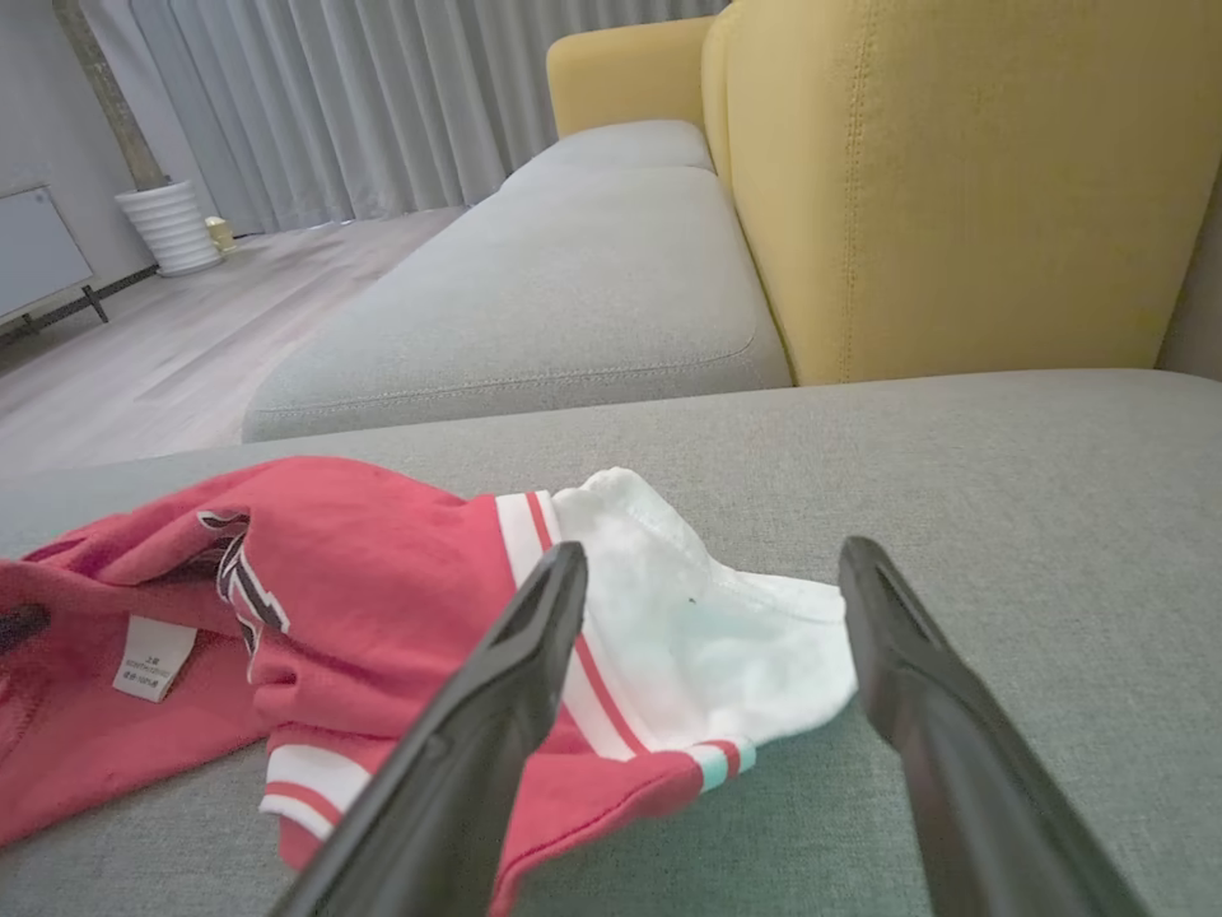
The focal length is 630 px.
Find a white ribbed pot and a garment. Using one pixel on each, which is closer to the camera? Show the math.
White ribbed pot: at (162, 212), depth ≈ 270.5 cm
Garment: at (337, 571), depth ≈ 17.6 cm
Depths: 17.6 < 270.5
Closer: garment
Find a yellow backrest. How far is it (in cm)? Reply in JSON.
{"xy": [965, 144], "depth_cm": 43.4}
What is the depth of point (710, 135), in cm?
179.1
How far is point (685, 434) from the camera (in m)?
0.38
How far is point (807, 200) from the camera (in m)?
0.53
